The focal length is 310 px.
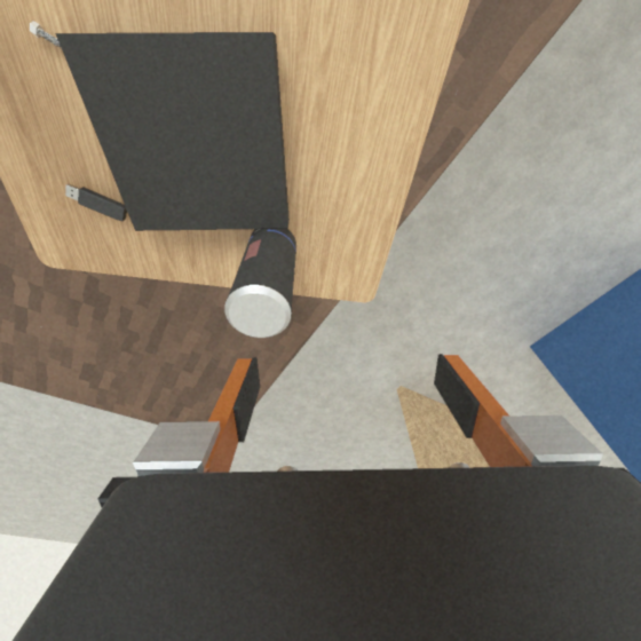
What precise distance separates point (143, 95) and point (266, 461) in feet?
7.55

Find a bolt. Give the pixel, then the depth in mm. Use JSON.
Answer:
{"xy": [42, 33], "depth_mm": 231}

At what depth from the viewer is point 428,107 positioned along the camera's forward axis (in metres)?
0.27

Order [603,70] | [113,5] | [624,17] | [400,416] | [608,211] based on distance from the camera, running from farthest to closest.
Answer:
[400,416], [608,211], [603,70], [624,17], [113,5]

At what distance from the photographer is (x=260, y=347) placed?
0.45 metres

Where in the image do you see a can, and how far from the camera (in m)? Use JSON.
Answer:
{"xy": [263, 284], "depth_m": 0.234}

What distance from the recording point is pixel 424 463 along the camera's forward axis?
135.1cm

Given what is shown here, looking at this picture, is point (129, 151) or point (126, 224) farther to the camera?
point (126, 224)

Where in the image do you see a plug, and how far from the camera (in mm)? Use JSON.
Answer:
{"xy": [97, 202], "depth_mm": 306}

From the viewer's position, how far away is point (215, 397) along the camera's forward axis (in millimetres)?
523

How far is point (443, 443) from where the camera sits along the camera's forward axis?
1.53 m

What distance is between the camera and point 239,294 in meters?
0.23

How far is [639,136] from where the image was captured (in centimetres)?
95.0

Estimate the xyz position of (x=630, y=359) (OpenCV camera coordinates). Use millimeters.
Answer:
(1172, 150, 1156)

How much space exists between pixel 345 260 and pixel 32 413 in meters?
2.29

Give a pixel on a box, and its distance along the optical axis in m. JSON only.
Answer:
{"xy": [187, 125], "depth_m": 0.253}

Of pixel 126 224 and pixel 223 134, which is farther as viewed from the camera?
pixel 126 224

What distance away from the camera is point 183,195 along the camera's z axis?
11.33 inches

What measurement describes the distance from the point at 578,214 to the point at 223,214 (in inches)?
52.42

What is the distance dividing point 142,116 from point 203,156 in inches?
2.02

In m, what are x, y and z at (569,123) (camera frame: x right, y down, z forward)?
(0.752, -0.597, 0.922)
